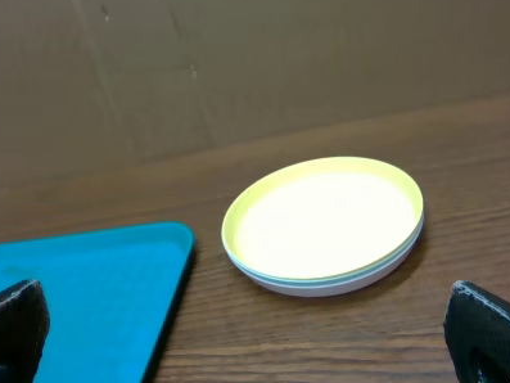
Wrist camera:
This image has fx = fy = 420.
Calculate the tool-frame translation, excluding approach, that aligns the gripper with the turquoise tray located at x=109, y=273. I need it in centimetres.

14.1 centimetres to the left, 22.4 centimetres down.

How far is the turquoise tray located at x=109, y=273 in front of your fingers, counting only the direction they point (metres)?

0.267 metres.

